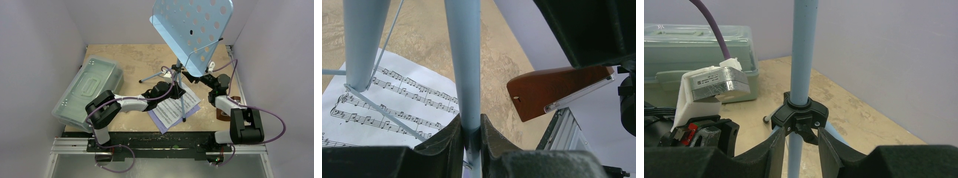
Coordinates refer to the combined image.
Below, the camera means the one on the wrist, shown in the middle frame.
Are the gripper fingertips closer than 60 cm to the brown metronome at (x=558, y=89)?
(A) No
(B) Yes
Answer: B
